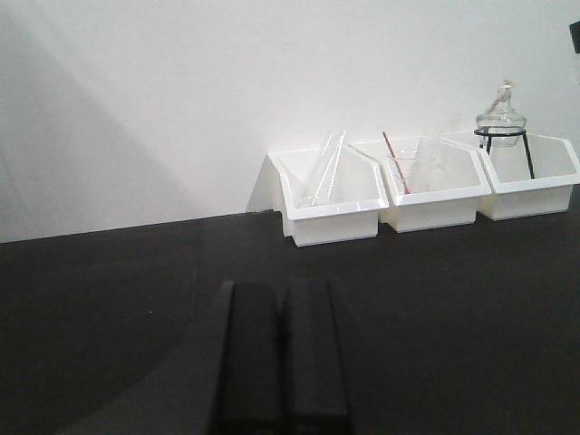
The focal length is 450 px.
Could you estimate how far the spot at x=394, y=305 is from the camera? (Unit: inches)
19.9 in
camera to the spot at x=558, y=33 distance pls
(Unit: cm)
87.2 cm
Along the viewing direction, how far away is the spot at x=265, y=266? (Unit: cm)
62.9 cm
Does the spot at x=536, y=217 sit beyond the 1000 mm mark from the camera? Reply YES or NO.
NO
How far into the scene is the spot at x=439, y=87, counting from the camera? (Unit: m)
0.865 m
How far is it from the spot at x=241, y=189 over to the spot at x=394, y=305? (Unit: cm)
43.3 cm
